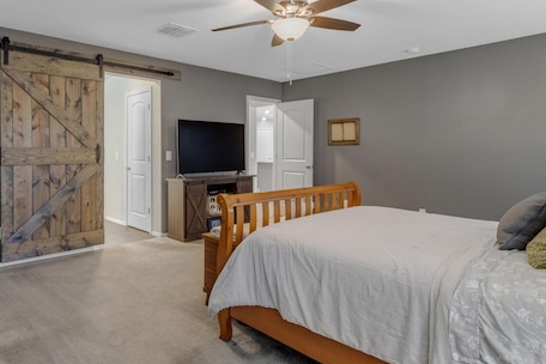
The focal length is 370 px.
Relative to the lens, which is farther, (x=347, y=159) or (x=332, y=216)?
(x=347, y=159)

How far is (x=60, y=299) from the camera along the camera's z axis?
2882 millimetres

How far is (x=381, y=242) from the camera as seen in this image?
2.10 meters

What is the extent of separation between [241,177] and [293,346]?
11.9 feet

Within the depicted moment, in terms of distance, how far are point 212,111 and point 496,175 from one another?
12.7 ft

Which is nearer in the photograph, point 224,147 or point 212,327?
point 212,327

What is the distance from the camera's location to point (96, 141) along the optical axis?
14.0ft

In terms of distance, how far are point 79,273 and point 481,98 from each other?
504 cm

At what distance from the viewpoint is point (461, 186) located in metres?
4.97

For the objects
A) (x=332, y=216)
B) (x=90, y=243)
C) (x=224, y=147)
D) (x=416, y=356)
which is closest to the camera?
(x=416, y=356)

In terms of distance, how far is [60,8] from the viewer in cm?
309

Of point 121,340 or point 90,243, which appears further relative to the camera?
point 90,243

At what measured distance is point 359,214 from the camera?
3065mm

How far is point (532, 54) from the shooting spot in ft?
14.4

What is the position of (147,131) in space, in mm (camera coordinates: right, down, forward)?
(-1857, -752, 5192)

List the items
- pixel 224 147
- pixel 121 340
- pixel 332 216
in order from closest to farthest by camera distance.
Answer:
pixel 121 340, pixel 332 216, pixel 224 147

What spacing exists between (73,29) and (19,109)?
1042 mm

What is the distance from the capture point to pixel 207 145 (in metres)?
5.40

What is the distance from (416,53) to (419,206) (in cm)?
206

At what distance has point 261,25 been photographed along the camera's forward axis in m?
3.76

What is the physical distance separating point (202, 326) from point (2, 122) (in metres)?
2.99

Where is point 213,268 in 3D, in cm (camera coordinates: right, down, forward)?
(-46, 66, 275)

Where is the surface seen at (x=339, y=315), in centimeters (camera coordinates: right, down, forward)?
(31, 65, 185)
